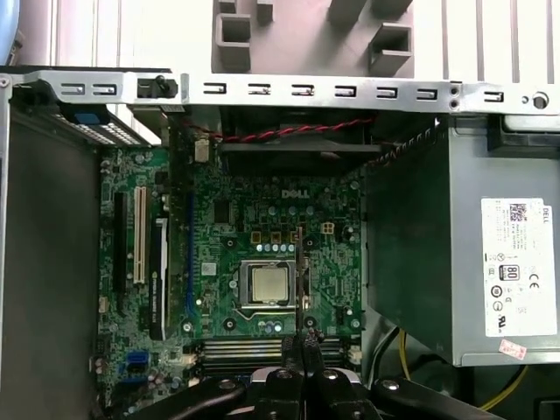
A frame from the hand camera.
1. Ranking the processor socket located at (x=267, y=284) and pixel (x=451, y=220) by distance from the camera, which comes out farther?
the processor socket located at (x=267, y=284)
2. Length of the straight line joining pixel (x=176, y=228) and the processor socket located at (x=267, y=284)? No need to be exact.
10 cm
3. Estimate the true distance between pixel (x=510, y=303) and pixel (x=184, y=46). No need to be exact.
35 cm
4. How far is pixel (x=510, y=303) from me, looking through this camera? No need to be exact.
19 cm
